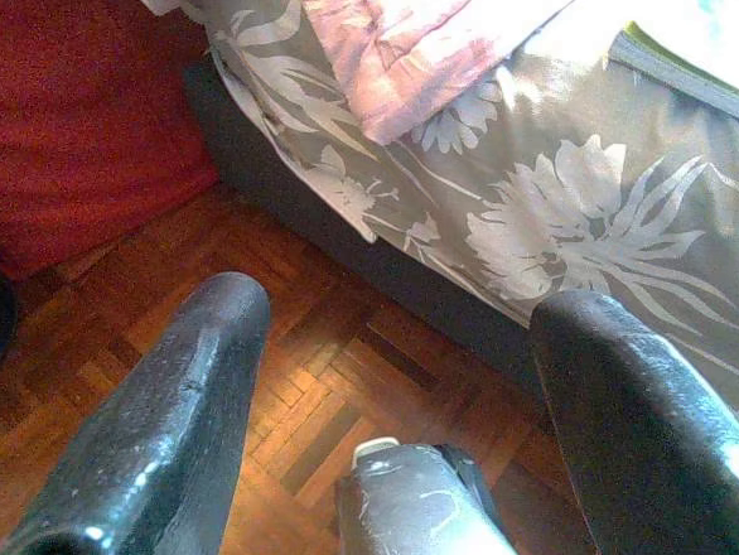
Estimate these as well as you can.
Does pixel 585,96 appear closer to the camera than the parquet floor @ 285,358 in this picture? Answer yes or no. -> Yes
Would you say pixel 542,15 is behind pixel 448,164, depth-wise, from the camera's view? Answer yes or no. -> No
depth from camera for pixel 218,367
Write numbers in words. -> Sixty-nine millimetres
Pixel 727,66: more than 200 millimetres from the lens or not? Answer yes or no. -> Yes
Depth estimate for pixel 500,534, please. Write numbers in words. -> One hundred eighty-seven millimetres
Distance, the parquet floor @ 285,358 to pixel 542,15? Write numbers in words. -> Five hundred millimetres
